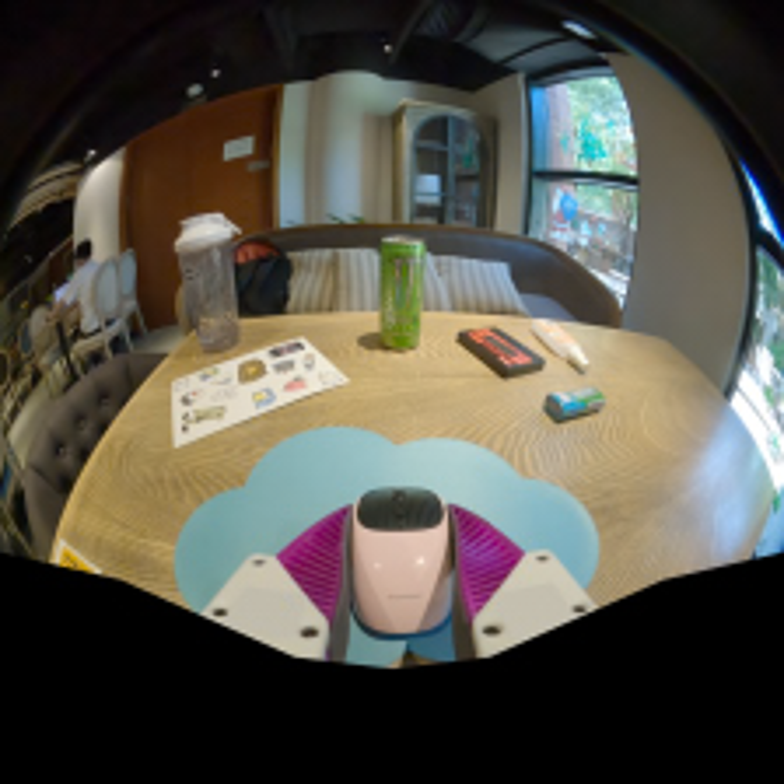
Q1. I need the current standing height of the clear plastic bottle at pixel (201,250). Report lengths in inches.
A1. ~7.9 inches.

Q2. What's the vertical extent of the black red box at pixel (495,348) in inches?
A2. ~0.7 inches.

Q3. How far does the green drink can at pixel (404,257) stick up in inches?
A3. ~5.6 inches.

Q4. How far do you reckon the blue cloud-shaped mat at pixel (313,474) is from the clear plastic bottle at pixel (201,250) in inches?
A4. ~13.4 inches.

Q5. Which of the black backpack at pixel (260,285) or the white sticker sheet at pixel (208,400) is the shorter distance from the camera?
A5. The white sticker sheet.

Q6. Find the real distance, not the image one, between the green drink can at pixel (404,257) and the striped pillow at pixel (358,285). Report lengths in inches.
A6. ~31.4 inches.

